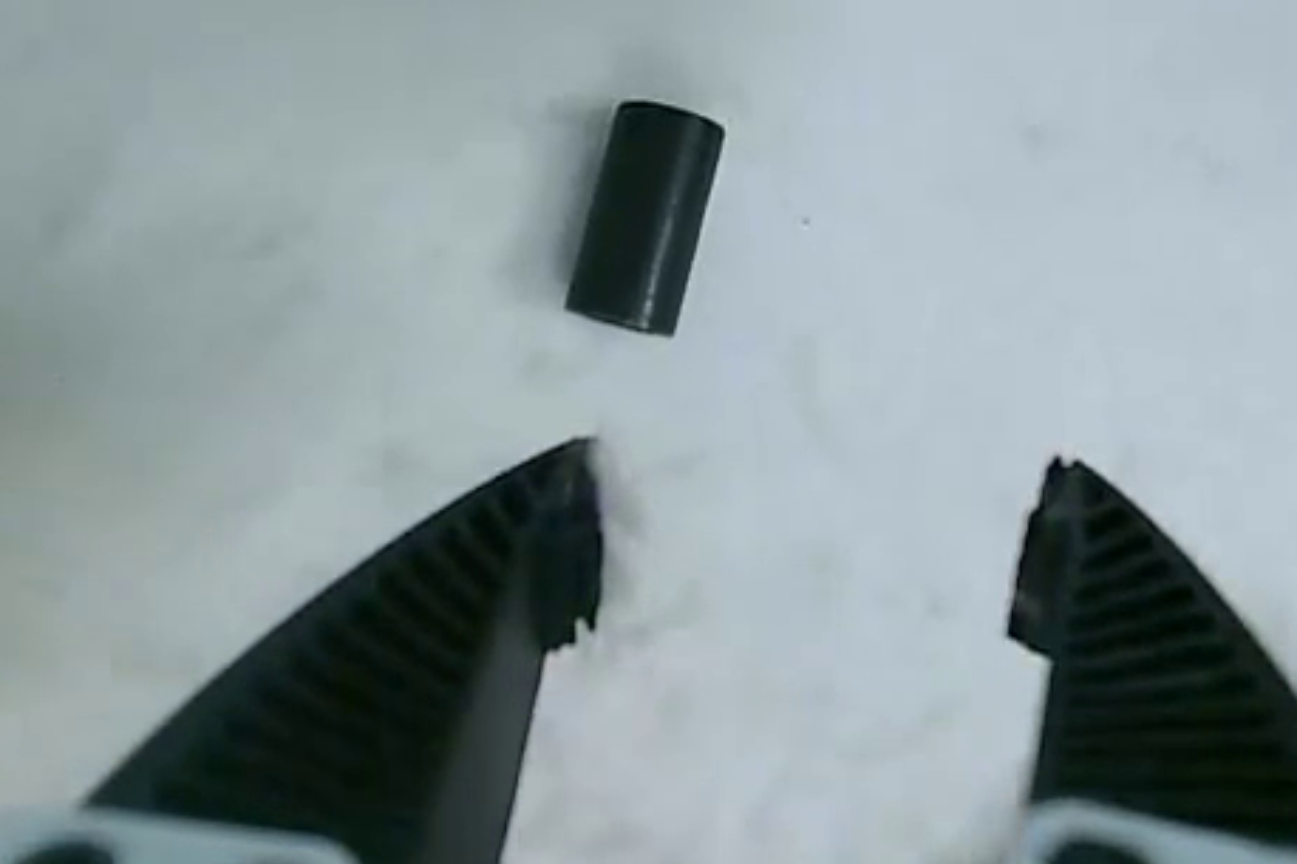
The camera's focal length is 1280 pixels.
<question>I'd like to know the width of the black sleeve. Give it in cm.</question>
<answer>1.7cm</answer>
<question>The black sleeve — how long is it?
a. 9.0cm
b. 5.5cm
c. 3.3cm</question>
<answer>c</answer>
<question>Please report the distance between the lens and the black sleeve.
a. 18.7cm
b. 31.7cm</question>
<answer>a</answer>
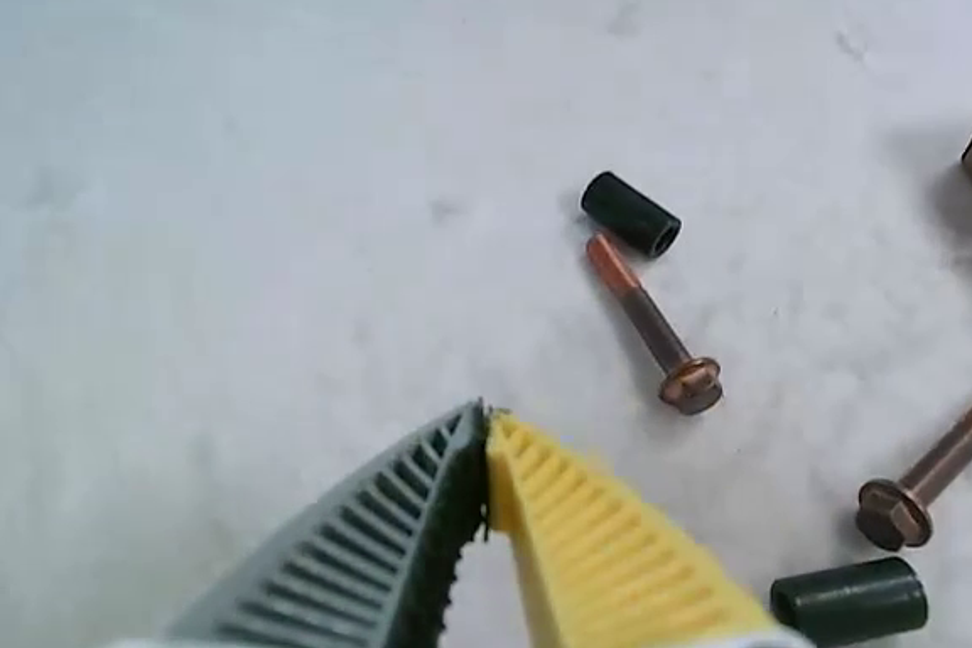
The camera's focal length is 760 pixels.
<question>I'd like to know the width of the sleeve. Give it in cm.</question>
<answer>1.9cm</answer>
<question>The sleeve — how long is it?
a. 1.3cm
b. 0.7cm
c. 3.9cm
d. 2.2cm</question>
<answer>c</answer>
<question>Please report the distance between the lens and the bolt.
a. 5.8cm
b. 26.2cm
c. 56.0cm
d. 12.3cm</question>
<answer>b</answer>
